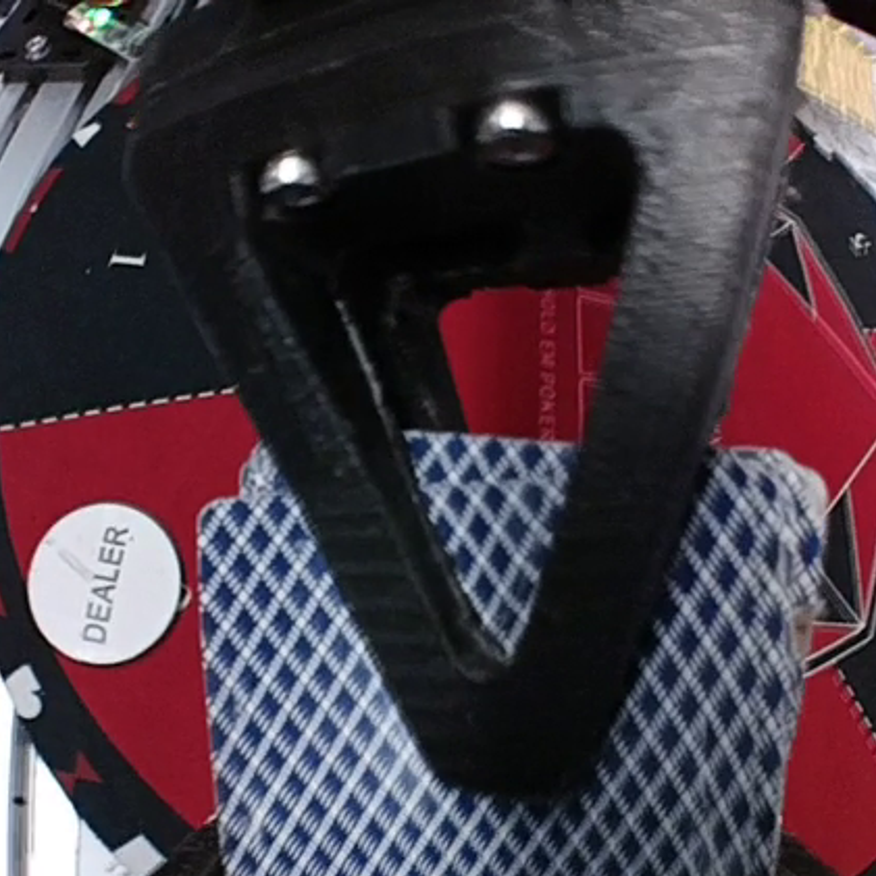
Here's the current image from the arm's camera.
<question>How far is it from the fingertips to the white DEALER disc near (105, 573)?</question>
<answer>14.5 centimeters</answer>
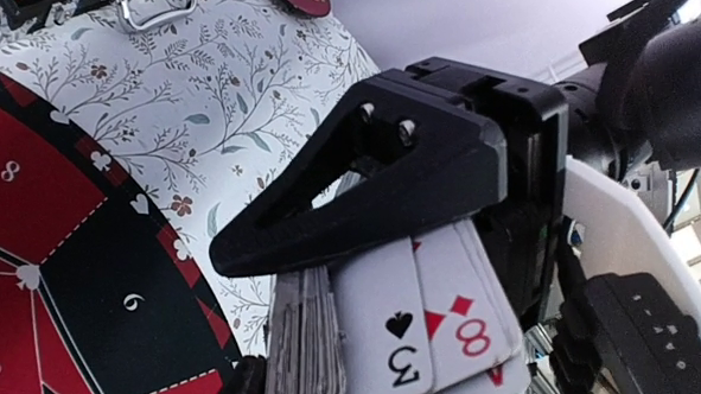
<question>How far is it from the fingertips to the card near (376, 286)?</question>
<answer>2.9 centimeters</answer>
